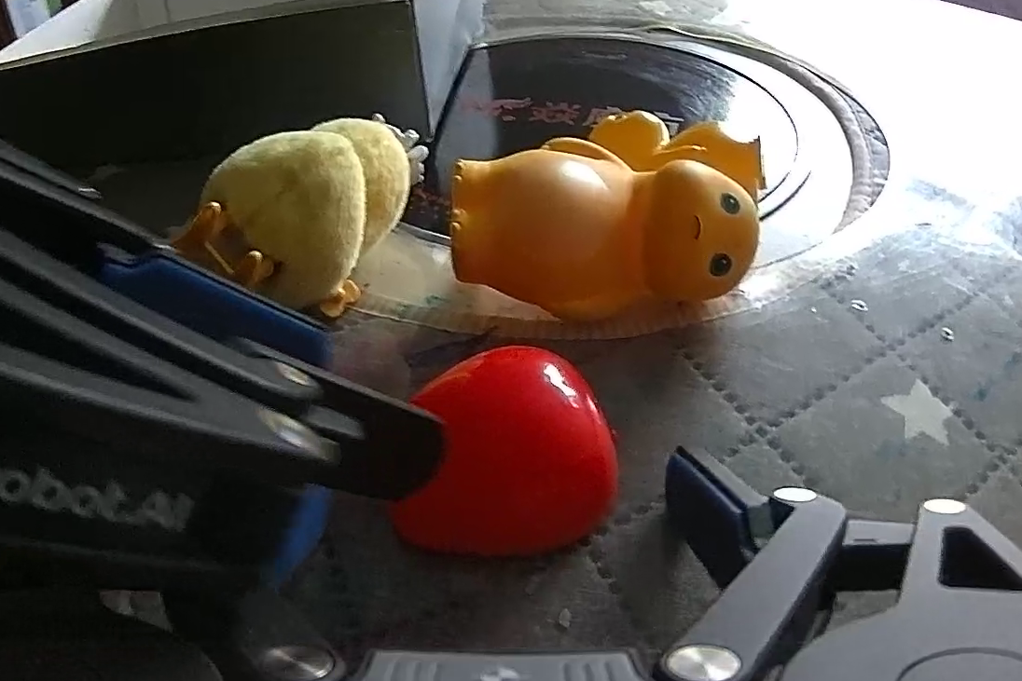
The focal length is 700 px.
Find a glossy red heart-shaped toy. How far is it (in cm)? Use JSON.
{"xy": [509, 460], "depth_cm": 14.7}
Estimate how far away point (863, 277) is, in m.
0.221
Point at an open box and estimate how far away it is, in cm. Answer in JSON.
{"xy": [220, 69], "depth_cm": 29.0}
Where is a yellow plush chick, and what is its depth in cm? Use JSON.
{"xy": [313, 199], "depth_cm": 18.8}
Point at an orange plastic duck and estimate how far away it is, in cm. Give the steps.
Position in the image: (593, 237)
Endpoints: (450, 244), (754, 193)
Size in the image = √((754 − 450)² + (244 − 193)²) = 308 px
Physical size ≈ 9.1 cm
Distance from the camera = focal length × physical size / size in the image = 700 × 9.1 / 308 = 20.7 cm
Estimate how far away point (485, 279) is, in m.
0.203
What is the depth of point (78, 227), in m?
0.113
